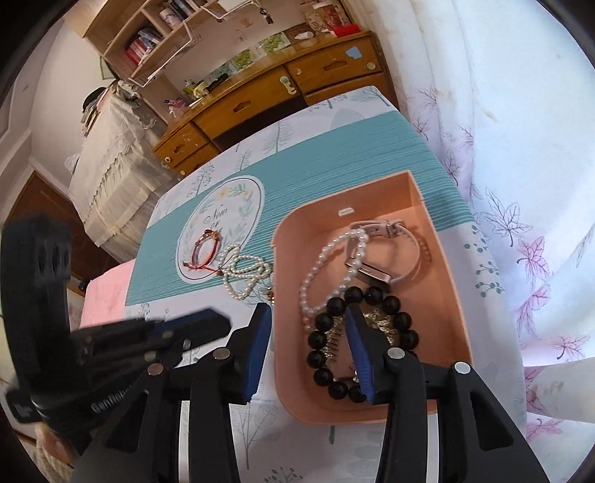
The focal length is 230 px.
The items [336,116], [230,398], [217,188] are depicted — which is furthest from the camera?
[217,188]

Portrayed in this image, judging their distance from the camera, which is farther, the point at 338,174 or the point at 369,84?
the point at 369,84

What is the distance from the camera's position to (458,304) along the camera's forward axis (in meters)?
0.11

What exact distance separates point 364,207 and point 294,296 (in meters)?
0.10

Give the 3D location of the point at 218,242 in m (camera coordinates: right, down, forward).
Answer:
(-0.132, -0.014, 0.330)

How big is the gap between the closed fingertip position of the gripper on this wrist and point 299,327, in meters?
0.07

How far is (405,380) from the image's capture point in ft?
0.20

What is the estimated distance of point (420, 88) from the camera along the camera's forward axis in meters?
0.40

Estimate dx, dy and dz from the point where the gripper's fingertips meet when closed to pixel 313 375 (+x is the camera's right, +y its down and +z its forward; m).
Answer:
(0.005, 0.062, 0.036)

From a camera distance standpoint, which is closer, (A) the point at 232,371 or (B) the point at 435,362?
(A) the point at 232,371

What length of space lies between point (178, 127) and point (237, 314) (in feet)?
3.75

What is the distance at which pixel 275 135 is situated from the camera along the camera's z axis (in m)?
0.42

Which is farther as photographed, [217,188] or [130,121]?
[130,121]

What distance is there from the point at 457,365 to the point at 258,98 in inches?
41.94

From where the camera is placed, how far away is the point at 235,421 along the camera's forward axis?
182 mm

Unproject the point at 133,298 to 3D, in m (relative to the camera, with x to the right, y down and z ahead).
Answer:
(-0.395, 0.106, 0.408)

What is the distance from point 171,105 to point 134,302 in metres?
1.32

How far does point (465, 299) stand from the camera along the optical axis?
0.482ft

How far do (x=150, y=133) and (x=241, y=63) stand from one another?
0.75 meters

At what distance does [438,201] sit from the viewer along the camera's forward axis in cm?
19.8

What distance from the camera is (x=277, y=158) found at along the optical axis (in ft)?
1.21

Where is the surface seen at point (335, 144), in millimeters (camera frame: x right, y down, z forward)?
(46, -164, 319)

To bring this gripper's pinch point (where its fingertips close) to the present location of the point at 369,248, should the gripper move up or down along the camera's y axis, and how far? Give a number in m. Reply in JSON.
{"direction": "up", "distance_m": 0.040}

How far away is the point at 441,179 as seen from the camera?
0.21m

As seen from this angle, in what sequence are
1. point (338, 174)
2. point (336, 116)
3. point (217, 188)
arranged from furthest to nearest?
point (217, 188) → point (336, 116) → point (338, 174)

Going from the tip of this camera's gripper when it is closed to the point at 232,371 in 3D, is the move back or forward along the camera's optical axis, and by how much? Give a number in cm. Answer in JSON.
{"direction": "back", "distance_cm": 6.0}

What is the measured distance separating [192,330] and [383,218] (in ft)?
0.65
